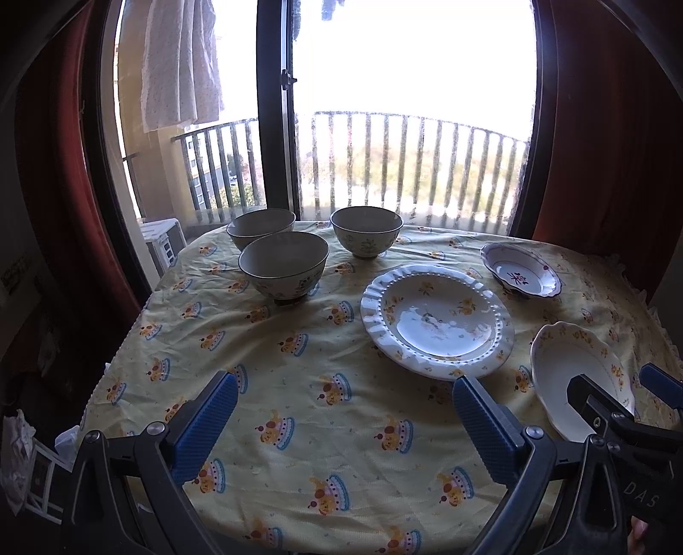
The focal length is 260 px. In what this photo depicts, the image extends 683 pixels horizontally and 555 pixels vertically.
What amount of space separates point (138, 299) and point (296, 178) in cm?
100.8

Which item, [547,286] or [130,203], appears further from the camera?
[130,203]

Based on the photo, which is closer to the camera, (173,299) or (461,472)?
(461,472)

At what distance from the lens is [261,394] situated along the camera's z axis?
0.259 m

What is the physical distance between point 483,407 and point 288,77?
29.67 inches

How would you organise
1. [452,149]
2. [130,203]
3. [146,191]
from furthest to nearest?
[146,191] > [130,203] > [452,149]

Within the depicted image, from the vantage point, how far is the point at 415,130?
612 millimetres

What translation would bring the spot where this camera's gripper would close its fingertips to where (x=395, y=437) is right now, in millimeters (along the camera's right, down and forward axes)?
(50, 99, 93)

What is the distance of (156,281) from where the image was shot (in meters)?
1.141

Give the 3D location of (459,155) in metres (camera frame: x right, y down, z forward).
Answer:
(0.340, -0.422, 0.637)

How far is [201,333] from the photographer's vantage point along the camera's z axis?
0.326 meters

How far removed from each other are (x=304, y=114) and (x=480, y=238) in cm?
57.2

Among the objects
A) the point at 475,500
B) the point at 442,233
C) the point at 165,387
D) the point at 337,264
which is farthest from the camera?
the point at 442,233

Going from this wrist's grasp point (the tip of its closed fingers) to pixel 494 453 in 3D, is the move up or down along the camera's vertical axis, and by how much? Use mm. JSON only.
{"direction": "down", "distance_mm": 17}

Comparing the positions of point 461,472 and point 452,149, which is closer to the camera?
point 461,472

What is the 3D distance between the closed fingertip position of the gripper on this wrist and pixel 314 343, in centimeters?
19.1

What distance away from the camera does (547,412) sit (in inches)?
7.70

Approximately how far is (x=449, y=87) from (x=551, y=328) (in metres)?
0.668

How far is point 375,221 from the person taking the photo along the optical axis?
48.1cm

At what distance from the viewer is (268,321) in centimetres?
33.8

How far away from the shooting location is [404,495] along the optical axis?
0.586ft

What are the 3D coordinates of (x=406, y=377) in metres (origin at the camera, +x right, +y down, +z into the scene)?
(0.070, 0.088, 0.280)

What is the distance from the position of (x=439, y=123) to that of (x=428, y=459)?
0.774 meters

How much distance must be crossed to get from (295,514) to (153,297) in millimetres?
405

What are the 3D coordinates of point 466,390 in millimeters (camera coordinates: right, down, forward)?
(49, 37, 93)

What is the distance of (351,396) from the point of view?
26.1 centimetres

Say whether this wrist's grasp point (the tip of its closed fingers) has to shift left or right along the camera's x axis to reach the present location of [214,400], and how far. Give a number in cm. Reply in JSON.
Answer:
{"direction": "left", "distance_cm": 4.9}
